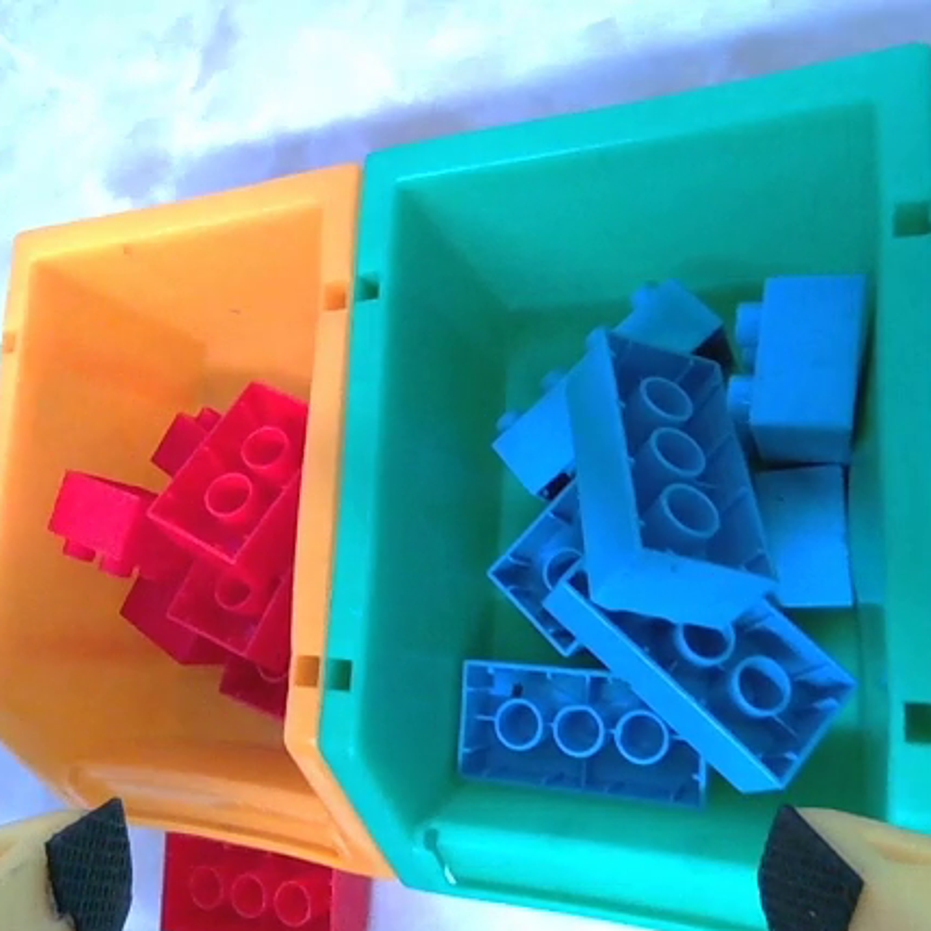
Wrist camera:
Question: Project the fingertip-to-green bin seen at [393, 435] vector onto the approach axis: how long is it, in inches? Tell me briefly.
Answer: 4.7 in forward.

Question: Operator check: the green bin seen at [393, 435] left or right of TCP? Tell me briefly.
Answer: It's left for the green bin seen at [393, 435].

